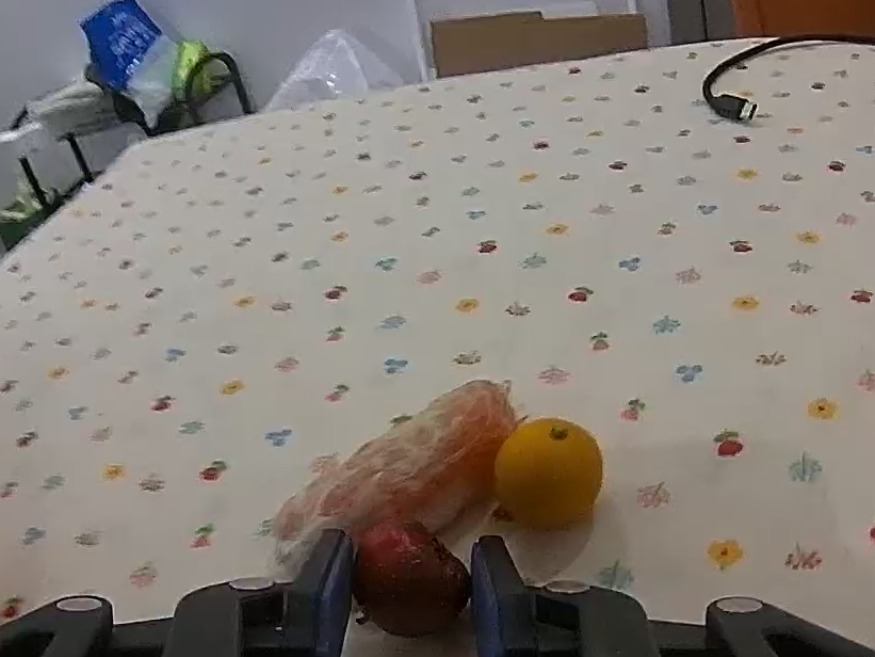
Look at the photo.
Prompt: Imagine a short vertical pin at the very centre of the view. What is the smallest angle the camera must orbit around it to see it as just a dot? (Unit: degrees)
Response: 55 degrees

